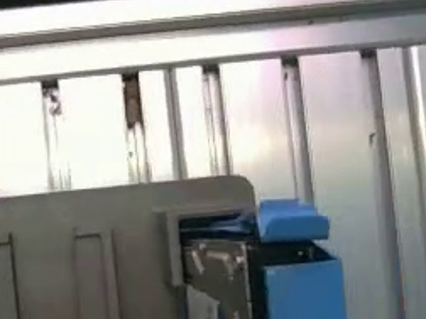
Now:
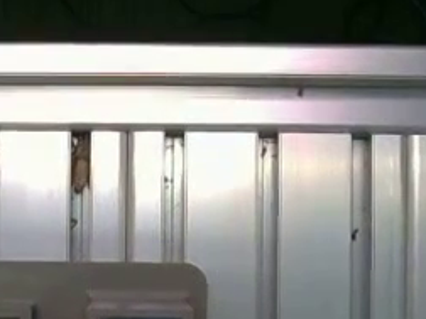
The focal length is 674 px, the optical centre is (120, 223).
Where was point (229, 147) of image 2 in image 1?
[257, 74]
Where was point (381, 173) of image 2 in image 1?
[388, 83]
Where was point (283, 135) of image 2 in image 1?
[301, 59]
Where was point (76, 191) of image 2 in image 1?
[130, 126]
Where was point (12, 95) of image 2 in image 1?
[66, 48]
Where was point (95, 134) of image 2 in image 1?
[142, 74]
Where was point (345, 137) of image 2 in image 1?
[355, 55]
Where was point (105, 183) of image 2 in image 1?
[155, 116]
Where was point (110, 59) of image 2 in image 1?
[148, 9]
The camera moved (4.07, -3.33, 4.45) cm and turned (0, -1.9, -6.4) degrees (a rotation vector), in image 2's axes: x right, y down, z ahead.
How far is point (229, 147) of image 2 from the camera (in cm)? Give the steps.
Same point in image 1: (257, 74)
Lens distortion: small
With the camera's turn undone = (257, 74) rotated by (0, 1.9, 6.4) degrees = (296, 90)
Parallax in x = 296 - 229 = 67 px
Pixels from centre = 296 - 120 = 176 px
Depth = (focal length · move right - pixels from centre · move ahead) / parallax = (674 · 4.07 - 176 · 4.45) / 67 = (2743.18 - 783.2) / 67 = 1959.98 / 67 = 29.3 cm
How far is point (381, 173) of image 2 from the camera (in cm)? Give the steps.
Same point in image 1: (388, 83)
Lens distortion: small
With the camera's turn undone = (388, 83) rotated by (0, 1.9, 6.4) degrees = (428, 113)
Parallax in y = 113 - 173 = -60 px
Pixels from centre = 113 - 223 = -110 px
Depth = (focal length · move down - pixels from centre · move ahead) / parallax = (674 · (-3.33) - (-110) · 4.45) / (-60) = (-2244.42 - (-489.5)) / (-60) = -1754.92 / (-60) = 29.2 cm
